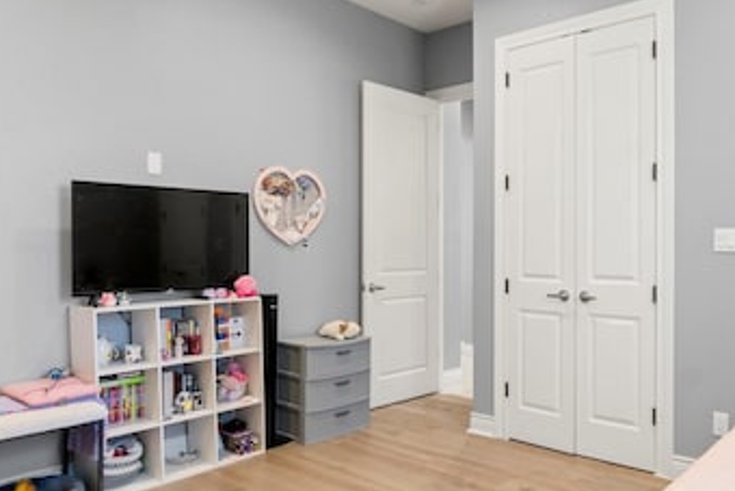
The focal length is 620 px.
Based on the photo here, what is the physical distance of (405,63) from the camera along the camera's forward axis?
492cm

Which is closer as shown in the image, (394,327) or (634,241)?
(634,241)

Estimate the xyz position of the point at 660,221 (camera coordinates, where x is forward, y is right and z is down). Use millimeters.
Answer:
(2978, 1503, -123)

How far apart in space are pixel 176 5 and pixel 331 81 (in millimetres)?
1139

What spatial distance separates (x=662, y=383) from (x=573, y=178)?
1196 mm

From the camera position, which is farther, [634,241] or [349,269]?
[349,269]

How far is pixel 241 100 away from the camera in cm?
387

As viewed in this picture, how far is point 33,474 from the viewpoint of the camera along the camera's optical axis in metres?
3.12

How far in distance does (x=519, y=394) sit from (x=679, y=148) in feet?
5.48

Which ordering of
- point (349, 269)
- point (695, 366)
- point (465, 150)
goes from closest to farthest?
point (695, 366)
point (349, 269)
point (465, 150)

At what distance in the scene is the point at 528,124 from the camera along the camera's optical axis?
3568mm

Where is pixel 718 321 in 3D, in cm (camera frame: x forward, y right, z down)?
(277, 169, 36)

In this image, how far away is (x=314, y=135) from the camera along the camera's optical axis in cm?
426

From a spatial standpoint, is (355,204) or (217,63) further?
(355,204)

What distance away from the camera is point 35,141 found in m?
3.10

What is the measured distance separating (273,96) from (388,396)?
2264mm

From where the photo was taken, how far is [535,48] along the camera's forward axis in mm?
3522

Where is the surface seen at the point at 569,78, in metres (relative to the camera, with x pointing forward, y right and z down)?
(3.36, 1.15, -0.94)

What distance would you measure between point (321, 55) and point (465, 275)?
9.24ft

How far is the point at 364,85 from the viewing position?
447cm

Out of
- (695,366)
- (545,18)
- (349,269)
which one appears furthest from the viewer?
(349,269)

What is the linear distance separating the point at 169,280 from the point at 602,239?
230 centimetres

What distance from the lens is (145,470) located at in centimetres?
329
